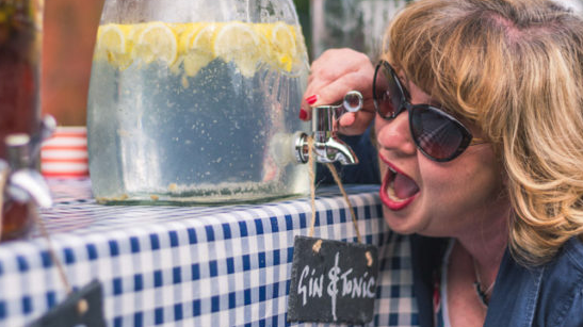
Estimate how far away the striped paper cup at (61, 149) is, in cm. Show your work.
Edge pixels: (64, 126), (64, 179)
Real size ≈ 8.9 cm
Size in pixels = 179 - 126 = 53 px
Focal length ≈ 1010 px
Distance from the camera = focal length · real size / size in pixels = 1010 · 8.9 / 53 = 169.6 cm
